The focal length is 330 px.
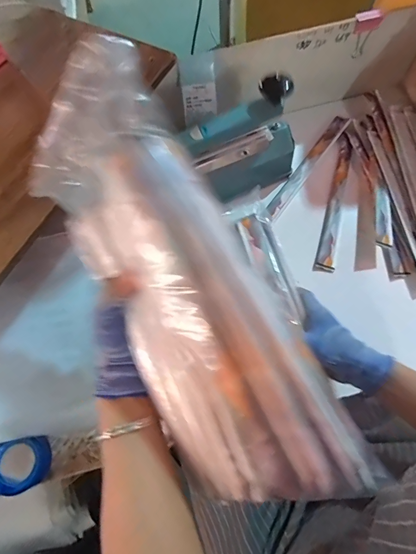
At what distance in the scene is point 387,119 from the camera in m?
0.559

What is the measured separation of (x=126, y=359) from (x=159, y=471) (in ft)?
0.306

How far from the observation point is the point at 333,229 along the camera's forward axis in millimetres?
521

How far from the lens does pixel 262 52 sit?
0.507 meters

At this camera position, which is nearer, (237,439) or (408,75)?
(237,439)

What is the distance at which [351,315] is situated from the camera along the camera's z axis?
0.483m

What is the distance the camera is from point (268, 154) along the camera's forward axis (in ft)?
1.689

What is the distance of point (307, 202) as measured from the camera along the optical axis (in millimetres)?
536

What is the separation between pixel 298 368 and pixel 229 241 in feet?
0.317

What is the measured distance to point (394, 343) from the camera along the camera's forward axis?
468 millimetres

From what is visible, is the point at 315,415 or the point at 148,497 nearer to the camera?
the point at 315,415

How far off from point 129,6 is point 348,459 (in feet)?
6.992

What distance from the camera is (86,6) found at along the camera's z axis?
4.963 feet

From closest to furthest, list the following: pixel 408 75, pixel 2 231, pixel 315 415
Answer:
pixel 315 415 < pixel 2 231 < pixel 408 75

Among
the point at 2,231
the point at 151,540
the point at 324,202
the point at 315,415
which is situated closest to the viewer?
the point at 315,415

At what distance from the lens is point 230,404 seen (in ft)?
0.749

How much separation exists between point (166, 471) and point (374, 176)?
0.524 metres

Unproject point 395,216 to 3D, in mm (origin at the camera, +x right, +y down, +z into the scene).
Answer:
(293, -95, 511)

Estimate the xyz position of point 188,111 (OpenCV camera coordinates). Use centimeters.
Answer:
(-3.1, -26.7, 52.7)

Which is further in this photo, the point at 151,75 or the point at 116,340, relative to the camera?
the point at 151,75

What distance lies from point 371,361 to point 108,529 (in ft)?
0.936

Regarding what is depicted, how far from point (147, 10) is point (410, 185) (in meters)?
1.689

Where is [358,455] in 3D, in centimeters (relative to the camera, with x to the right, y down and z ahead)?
(9.9, 11.8, 21.5)
